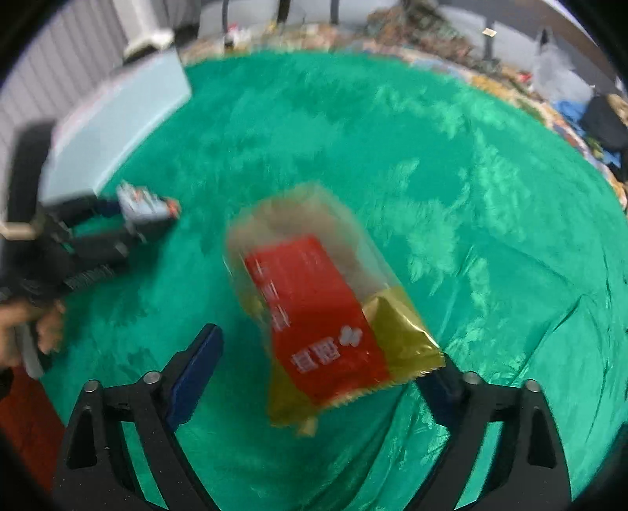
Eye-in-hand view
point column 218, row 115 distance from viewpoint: 246 mm
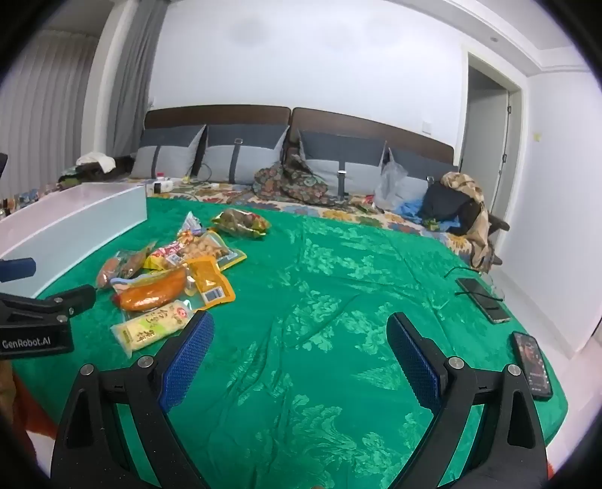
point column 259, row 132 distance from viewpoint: 1355 mm
